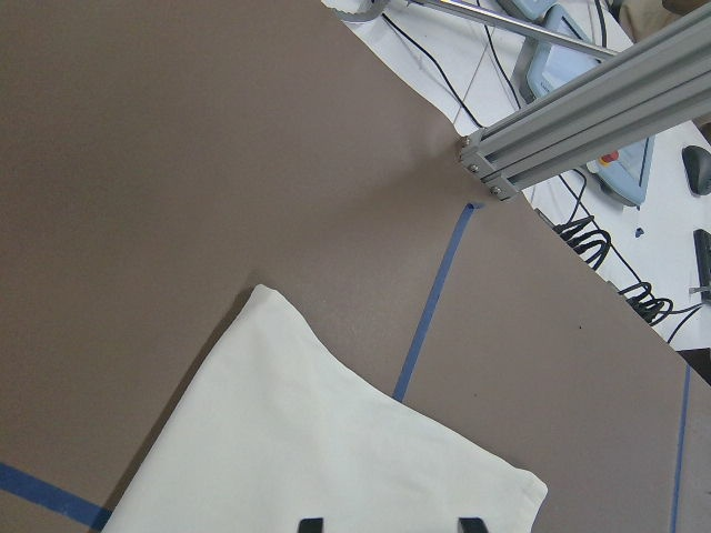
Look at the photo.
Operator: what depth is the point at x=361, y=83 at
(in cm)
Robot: Estimated at 44.0 cm.
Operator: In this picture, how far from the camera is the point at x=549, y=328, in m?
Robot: The depth is 0.510 m.
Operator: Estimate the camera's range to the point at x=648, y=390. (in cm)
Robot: Close to 58.8 cm.
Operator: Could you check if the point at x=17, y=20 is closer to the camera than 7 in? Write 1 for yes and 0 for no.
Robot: 0
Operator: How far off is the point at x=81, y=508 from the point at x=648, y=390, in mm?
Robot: About 575 mm apart.
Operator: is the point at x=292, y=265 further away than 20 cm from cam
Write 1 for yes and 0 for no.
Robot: 1
